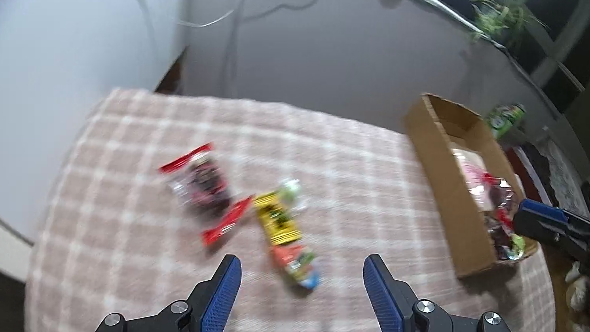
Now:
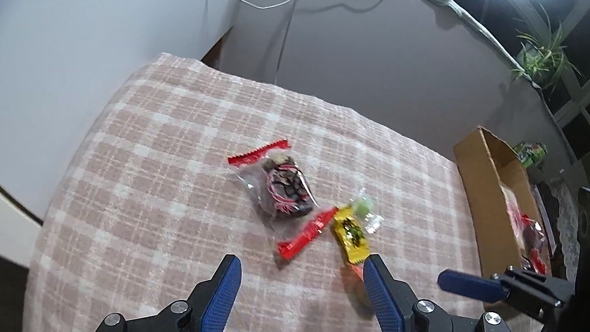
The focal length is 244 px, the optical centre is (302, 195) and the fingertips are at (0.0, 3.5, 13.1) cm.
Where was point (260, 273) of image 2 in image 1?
[194, 260]
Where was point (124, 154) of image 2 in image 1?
[86, 179]
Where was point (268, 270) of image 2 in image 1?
[200, 257]
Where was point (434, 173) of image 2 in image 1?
[378, 149]
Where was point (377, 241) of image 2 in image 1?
[307, 222]
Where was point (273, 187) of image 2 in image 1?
[191, 186]
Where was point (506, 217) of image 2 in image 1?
[460, 180]
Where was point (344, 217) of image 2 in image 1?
[266, 203]
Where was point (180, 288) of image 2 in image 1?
[132, 279]
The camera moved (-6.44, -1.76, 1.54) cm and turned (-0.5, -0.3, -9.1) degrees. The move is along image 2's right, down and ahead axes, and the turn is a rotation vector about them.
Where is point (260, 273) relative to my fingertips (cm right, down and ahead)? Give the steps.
Same point in image 1: (194, 260)
Lens distortion: too large to triangulate
Estimated depth ≈ 16.2 cm
Right of the camera ≈ -2.9 cm
Down from the camera ≈ 5.4 cm
From the fingertips = (right, down, depth) − fingertips = (-2.9, 5.4, 16.2) − (0.0, 3.5, 13.1) = (-2.9, 1.9, 3.1) cm
Between the fingers? no
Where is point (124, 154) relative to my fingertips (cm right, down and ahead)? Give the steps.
Same point in image 1: (86, 179)
Lens distortion: too large to triangulate
Estimated depth ≈ 16.0 cm
Right of the camera ≈ -14.8 cm
Down from the camera ≈ -3.5 cm
From the fingertips = (right, down, depth) − fingertips = (-14.8, -3.5, 16.0) − (0.0, 3.5, 13.1) = (-14.8, -7.0, 2.9) cm
Between the fingers? no
